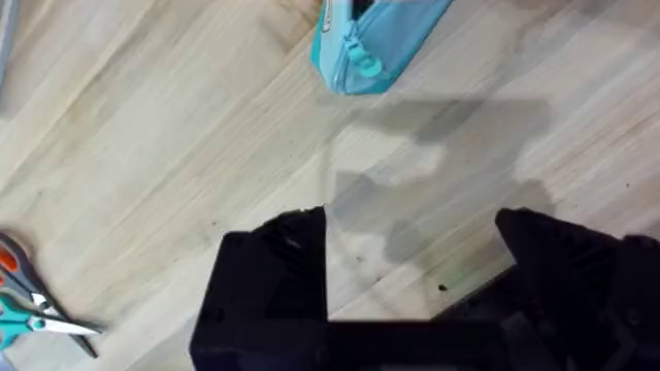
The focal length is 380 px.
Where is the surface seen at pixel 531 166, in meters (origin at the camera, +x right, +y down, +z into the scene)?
(0.178, -0.020, 0.327)

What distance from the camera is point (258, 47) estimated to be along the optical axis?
368mm

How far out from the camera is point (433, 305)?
36.3 cm

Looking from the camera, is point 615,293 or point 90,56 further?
point 90,56

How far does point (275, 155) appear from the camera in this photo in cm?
37.9

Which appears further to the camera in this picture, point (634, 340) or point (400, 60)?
point (400, 60)

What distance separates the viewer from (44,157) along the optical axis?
44.5 centimetres

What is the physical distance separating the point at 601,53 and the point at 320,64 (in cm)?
22.9

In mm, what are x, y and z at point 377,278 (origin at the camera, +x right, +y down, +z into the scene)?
(50, 89, 372)

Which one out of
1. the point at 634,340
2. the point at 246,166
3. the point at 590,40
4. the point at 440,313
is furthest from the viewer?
the point at 246,166

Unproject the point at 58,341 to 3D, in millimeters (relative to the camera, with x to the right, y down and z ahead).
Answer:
(-343, 194, 478)

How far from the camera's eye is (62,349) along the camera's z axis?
1.571 feet

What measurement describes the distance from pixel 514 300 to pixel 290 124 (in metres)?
0.261

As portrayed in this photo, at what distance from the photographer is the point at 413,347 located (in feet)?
0.332

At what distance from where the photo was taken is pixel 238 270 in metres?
0.144

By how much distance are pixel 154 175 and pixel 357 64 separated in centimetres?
26.7

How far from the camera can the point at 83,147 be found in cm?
43.1

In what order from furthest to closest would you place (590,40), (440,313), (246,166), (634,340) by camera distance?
(246,166), (440,313), (590,40), (634,340)

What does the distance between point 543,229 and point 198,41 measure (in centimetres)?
35.2

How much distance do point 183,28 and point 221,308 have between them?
345 millimetres

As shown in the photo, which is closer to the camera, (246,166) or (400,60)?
(400,60)

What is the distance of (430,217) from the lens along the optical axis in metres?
0.353

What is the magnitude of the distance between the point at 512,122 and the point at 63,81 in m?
0.474
